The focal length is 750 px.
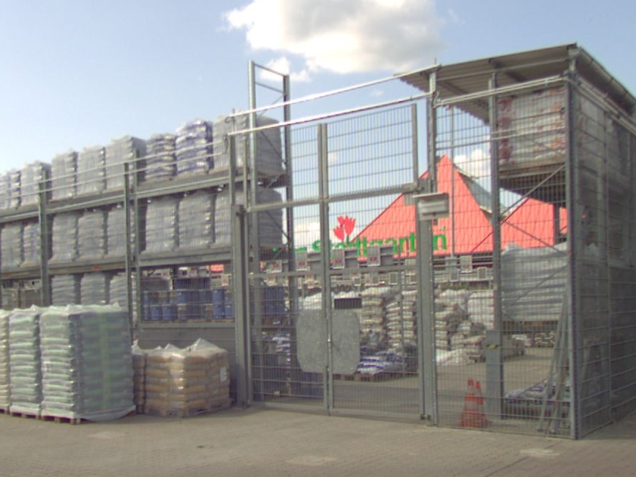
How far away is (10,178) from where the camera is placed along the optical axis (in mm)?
16374

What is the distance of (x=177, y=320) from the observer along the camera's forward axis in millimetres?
13308

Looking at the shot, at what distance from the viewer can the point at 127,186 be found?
13.3 meters

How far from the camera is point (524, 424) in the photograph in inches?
395

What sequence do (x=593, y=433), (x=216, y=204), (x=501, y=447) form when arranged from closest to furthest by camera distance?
(x=501, y=447) → (x=593, y=433) → (x=216, y=204)

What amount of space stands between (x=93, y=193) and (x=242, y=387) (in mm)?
5441

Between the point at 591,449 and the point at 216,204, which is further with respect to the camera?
the point at 216,204

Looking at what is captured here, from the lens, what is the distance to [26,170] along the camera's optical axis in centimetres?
1603

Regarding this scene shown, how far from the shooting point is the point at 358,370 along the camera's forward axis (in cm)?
1055

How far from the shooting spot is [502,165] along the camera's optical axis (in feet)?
36.3

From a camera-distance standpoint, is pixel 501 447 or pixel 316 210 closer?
pixel 501 447

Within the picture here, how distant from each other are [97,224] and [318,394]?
18.2ft

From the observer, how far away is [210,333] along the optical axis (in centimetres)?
1224

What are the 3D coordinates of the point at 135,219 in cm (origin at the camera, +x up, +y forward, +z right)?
(35, 1327, -326)

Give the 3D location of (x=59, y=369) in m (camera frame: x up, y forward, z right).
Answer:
(-1.78, 10.18, -3.65)

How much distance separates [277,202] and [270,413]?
3.93m

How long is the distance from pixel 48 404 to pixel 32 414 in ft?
1.51

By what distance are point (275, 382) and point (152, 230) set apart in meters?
4.15

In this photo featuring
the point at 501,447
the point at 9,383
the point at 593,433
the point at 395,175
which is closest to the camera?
the point at 501,447

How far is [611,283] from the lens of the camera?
1043cm

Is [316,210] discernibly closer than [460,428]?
No

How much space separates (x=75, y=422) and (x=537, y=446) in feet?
19.4

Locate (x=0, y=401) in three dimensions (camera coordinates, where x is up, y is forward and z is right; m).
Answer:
(-2.47, 11.13, -4.99)
